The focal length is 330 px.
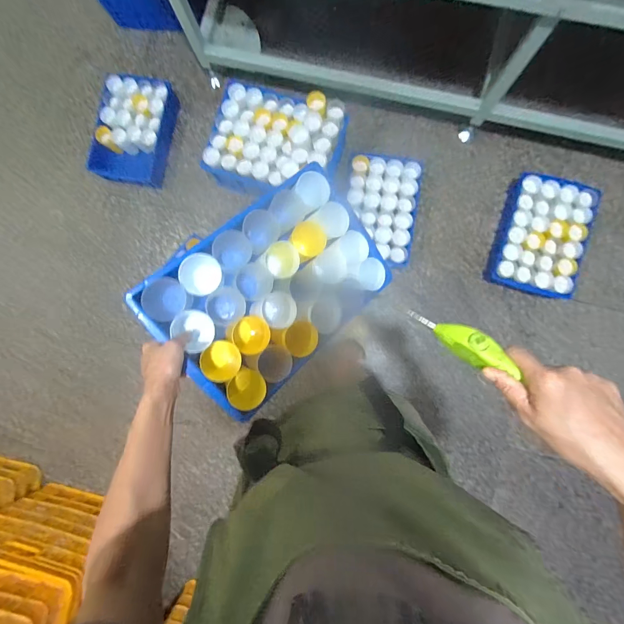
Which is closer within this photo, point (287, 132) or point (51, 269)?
point (287, 132)

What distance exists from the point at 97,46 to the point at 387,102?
118.7 cm

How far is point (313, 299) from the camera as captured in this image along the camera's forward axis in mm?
593

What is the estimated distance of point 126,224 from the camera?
1.302 meters

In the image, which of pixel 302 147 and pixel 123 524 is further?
pixel 302 147

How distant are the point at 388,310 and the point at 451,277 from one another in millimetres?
263

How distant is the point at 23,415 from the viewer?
4.274 ft

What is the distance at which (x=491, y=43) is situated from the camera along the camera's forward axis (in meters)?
1.143

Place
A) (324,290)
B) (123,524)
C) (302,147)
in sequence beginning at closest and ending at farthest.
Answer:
1. (123,524)
2. (324,290)
3. (302,147)

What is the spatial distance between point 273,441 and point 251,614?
27.3 centimetres

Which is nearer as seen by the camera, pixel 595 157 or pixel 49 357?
pixel 595 157

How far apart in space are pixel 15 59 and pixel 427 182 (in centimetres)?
173.4

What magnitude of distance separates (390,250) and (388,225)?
9.2 cm

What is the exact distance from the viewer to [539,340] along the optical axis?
1219mm

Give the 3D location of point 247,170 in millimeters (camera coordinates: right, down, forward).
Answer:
(-221, -485, 1118)

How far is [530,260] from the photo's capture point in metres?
1.147

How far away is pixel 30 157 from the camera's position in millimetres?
1320

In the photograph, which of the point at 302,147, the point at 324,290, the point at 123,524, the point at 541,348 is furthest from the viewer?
the point at 541,348

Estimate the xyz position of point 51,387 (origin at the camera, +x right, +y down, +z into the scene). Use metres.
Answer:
(-1.044, 0.300, 1.290)

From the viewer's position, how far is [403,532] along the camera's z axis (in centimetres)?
23.3

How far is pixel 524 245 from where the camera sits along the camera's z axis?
1.147 metres

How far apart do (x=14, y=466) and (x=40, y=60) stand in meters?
1.585

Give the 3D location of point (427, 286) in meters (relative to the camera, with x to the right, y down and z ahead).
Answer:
(0.444, -0.100, 1.271)
